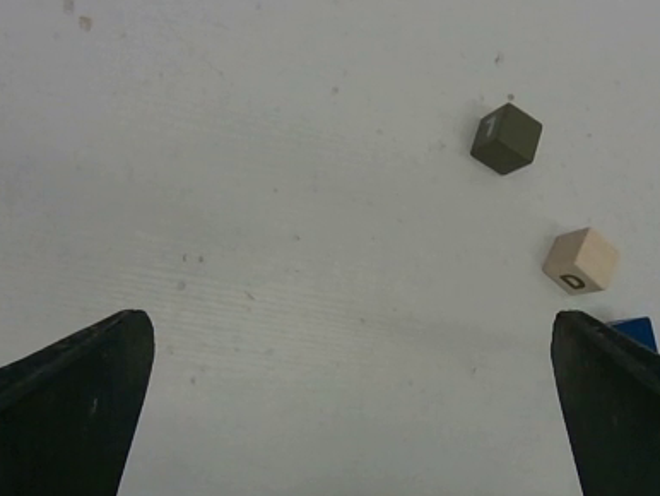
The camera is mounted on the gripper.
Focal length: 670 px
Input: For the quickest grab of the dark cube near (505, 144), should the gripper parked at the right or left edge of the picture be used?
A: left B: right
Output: B
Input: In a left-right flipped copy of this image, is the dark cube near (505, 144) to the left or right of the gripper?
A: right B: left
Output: B
